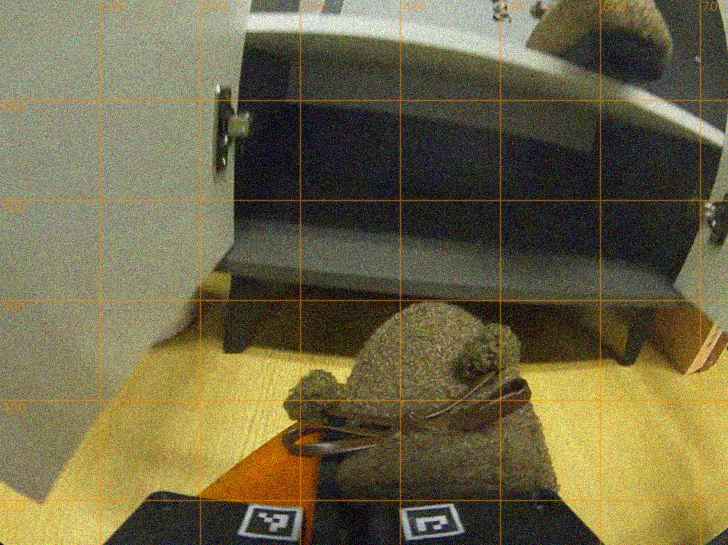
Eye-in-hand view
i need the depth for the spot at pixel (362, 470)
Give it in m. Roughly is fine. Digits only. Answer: 0.08
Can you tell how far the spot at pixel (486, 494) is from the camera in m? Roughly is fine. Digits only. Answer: 0.08
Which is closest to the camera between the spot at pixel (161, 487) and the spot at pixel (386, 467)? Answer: spot at pixel (386, 467)
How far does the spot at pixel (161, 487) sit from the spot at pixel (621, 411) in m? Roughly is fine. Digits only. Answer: 0.40
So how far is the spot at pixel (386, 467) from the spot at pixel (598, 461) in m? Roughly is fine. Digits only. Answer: 0.27
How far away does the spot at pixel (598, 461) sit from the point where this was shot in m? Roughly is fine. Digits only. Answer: 0.22
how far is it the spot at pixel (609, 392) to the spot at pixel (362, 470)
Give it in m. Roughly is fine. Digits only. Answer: 0.34
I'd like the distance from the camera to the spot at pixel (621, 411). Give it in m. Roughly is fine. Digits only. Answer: 0.27
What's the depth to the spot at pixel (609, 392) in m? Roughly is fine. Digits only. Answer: 0.29
